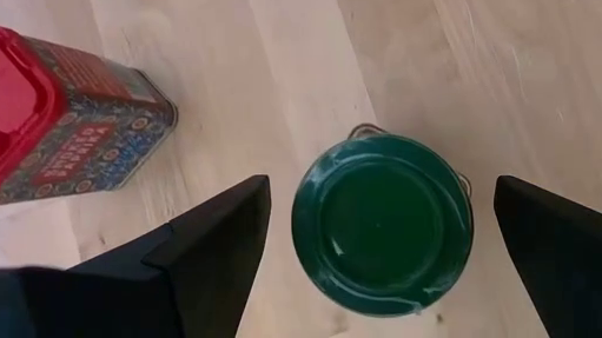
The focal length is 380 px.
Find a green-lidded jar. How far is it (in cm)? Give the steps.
Location: (382, 225)
Edge pixels: (303, 177), (461, 272)
Size in pixels = √((461 − 303)² + (272 − 177)²) = 184 px
True size ≈ 4.4 cm
Depth = focal length × true size ÷ size in pixels = 380 × 4.4 ÷ 184 = 9.1 cm
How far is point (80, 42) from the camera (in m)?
0.23
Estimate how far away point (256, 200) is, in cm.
9.4
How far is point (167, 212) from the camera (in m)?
0.21
